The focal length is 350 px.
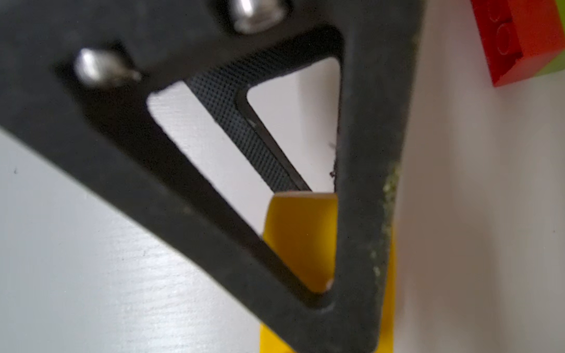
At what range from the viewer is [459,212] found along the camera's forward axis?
164 millimetres

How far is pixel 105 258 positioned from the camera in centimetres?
18.6

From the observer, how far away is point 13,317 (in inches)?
7.44

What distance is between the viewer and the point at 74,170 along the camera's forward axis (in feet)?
0.182

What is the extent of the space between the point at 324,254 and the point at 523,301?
13.3cm

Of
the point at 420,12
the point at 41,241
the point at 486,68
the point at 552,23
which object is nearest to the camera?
the point at 420,12

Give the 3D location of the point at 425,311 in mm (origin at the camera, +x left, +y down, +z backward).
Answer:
(-70, 61, -160)

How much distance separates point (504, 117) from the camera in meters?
0.168

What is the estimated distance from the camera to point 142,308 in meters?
0.180

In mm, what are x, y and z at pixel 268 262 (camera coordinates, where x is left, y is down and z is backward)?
(2, 15, -63)

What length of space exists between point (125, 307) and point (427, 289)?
0.152 metres

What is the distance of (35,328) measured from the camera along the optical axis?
187 mm

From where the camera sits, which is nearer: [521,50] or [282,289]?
[282,289]

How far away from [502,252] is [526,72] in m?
0.081

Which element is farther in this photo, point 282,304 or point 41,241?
point 41,241

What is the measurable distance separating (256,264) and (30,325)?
185mm

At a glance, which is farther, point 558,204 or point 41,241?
point 41,241

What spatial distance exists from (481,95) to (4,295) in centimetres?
26.1

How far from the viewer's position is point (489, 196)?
0.535ft

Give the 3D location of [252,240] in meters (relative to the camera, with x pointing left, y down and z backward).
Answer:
(0.005, 0.011, -0.064)

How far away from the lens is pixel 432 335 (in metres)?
0.158

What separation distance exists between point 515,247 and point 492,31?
0.099m

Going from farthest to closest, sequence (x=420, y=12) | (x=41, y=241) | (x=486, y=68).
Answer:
(x=41, y=241), (x=486, y=68), (x=420, y=12)
